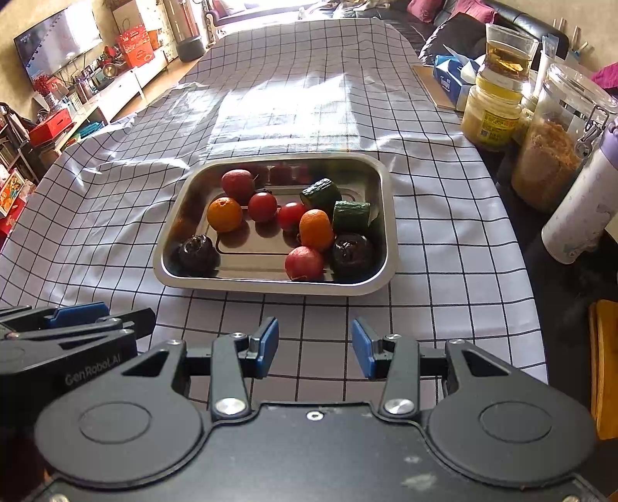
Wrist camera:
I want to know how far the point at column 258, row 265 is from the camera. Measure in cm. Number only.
30.4
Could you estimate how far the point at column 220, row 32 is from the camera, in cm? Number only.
330.1
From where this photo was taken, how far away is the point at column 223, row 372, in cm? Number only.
7.0
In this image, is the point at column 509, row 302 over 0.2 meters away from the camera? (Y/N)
Y
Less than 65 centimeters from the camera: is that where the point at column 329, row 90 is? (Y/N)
Y
